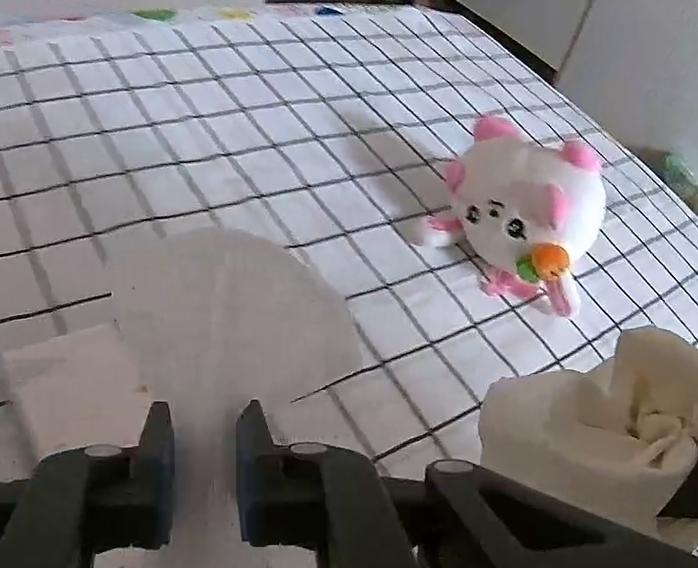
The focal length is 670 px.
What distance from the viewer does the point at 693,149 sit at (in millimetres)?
1953

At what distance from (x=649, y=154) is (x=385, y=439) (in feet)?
6.857

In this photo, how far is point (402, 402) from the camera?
0.355 meters

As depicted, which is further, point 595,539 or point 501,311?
point 501,311

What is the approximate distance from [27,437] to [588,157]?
0.366m

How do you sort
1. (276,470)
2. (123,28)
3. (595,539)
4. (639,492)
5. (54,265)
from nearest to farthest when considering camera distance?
(595,539) → (276,470) → (639,492) → (54,265) → (123,28)

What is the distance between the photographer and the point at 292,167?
468 millimetres

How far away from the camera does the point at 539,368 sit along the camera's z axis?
406 mm

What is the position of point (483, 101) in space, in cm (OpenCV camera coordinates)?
(13.6, -17.4, 63.0)

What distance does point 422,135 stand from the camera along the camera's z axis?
552mm

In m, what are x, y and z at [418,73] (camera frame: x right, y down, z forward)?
(0.073, -0.203, 0.631)

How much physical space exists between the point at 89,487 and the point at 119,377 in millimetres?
208

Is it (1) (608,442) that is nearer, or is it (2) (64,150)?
(1) (608,442)

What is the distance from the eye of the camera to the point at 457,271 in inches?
17.49

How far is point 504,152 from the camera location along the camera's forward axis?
0.429 metres

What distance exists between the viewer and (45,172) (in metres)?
0.390

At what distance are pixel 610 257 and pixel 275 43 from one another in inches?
13.88

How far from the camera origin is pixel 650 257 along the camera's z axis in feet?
1.757

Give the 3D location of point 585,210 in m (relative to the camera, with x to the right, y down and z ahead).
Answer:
(0.154, -0.045, 0.410)

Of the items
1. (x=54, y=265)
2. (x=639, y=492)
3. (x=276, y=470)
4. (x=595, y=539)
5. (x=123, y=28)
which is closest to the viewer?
(x=595, y=539)

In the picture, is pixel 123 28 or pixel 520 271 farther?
pixel 123 28

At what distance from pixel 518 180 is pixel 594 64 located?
2.006m

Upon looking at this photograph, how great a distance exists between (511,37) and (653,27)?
1.997ft
